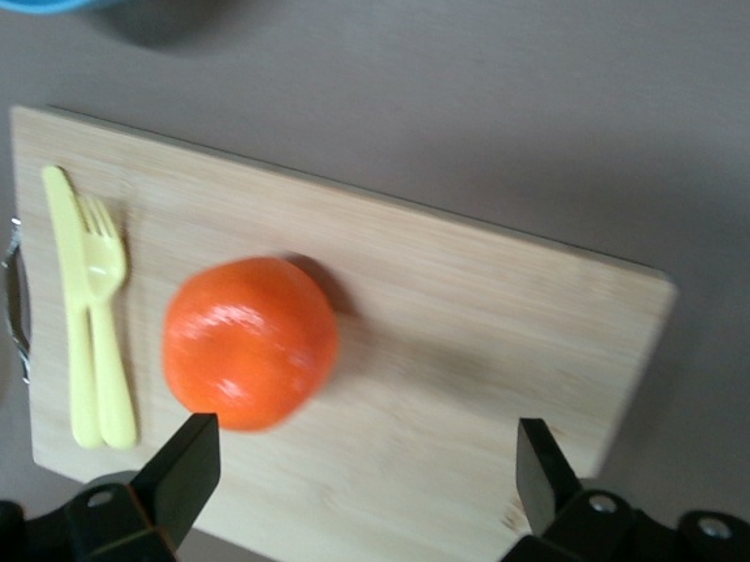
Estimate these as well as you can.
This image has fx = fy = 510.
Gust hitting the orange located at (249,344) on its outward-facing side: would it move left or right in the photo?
Right.
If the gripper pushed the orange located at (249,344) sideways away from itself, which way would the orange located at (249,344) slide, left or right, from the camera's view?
Left.
